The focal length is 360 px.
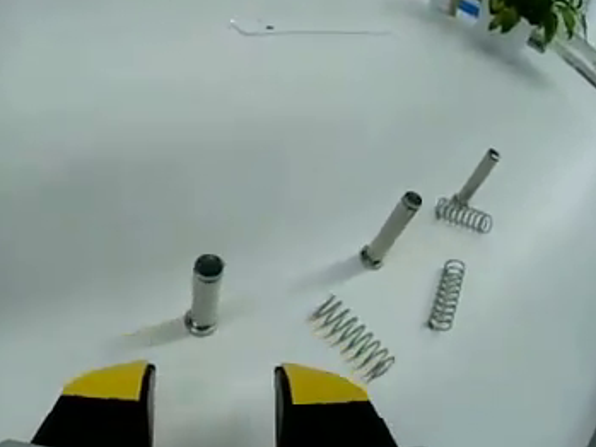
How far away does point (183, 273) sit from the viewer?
7.50 inches

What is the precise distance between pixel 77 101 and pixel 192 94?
0.105 m

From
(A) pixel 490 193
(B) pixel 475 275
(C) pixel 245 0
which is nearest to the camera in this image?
(B) pixel 475 275

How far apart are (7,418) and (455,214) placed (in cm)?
32.6

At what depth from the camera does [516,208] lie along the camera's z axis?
31.8 cm

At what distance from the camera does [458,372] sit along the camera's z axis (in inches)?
7.64

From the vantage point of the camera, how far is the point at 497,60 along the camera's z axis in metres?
0.696

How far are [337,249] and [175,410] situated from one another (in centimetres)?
13.5

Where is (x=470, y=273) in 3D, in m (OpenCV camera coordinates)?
(0.130, 0.038, 0.247)

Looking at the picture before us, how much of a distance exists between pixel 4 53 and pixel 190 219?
35.2 cm

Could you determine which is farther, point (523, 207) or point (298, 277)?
point (523, 207)

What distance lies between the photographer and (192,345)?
167mm

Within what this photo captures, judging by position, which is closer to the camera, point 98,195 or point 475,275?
point 98,195

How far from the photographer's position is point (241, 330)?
179mm

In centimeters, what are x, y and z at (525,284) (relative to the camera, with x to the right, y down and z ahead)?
(19.3, 5.2, 25.6)

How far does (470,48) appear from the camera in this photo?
679 mm

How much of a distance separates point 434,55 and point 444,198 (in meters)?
0.398

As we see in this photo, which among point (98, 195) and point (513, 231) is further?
point (513, 231)

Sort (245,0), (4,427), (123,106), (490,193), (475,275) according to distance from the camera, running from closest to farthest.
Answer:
(4,427)
(475,275)
(123,106)
(490,193)
(245,0)

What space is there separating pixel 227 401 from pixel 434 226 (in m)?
0.195

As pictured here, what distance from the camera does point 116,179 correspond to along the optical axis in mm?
218

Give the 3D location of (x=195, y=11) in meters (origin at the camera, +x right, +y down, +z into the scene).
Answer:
(-0.136, -0.309, 0.443)

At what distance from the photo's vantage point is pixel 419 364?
19.2 centimetres
